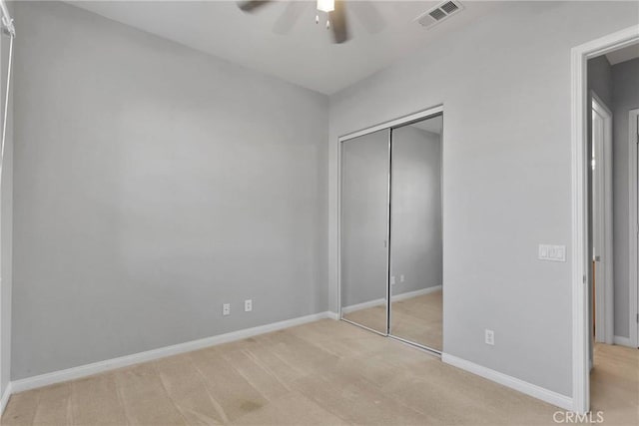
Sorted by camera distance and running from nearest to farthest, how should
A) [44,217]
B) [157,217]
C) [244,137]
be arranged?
[44,217] → [157,217] → [244,137]

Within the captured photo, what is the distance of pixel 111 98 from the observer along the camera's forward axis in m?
2.71

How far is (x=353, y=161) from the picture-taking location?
4051mm

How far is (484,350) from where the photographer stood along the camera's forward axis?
8.44 feet

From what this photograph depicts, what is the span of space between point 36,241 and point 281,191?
222cm

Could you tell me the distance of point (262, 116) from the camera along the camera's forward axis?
11.9 feet

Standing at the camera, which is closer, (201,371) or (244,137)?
(201,371)

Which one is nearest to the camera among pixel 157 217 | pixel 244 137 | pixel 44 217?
pixel 44 217

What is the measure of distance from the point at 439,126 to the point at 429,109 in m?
0.21

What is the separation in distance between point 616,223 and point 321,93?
353 centimetres

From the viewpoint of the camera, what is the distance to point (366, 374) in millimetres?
2625

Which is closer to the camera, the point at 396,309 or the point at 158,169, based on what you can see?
the point at 158,169

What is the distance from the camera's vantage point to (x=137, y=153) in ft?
9.29

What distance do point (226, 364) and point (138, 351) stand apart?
79 centimetres

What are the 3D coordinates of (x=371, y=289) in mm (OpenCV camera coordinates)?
(636, 933, 3850)

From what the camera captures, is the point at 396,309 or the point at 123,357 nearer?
the point at 123,357

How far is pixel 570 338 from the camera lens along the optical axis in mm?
2127

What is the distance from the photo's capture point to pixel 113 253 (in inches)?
106

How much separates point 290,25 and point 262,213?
189cm

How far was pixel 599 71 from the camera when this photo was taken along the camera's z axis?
2879mm

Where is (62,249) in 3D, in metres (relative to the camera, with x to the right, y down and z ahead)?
(-2.02, 0.29, 2.50)

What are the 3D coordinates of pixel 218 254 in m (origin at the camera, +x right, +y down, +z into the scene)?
(-1.05, 0.43, 3.28)

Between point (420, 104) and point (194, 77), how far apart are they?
2255 mm
